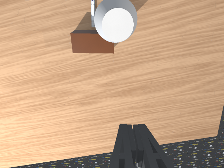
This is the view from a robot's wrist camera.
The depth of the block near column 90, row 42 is 0.255 meters.
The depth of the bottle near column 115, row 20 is 0.133 meters.
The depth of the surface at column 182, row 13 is 0.269 meters.
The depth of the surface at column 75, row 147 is 0.448 meters.
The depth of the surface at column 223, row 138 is 1.586 meters.
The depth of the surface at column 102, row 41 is 0.254 meters.
